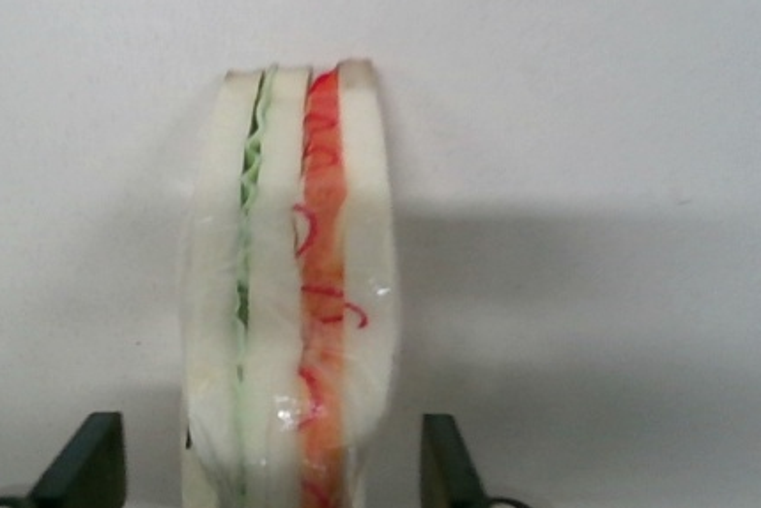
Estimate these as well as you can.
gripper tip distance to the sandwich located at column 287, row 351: 27 millimeters
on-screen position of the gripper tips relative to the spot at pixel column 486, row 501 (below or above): above
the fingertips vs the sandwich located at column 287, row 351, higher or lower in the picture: lower
